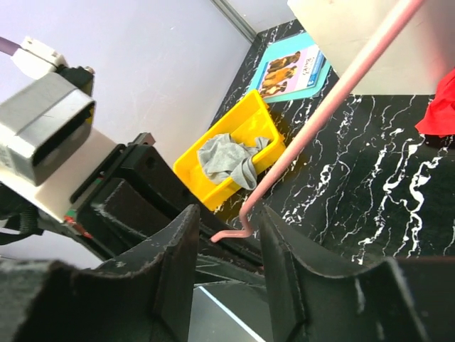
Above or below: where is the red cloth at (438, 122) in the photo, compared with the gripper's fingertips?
above
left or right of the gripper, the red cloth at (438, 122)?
right
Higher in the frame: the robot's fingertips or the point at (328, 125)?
the point at (328, 125)
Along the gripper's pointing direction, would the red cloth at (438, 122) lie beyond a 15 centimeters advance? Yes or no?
yes
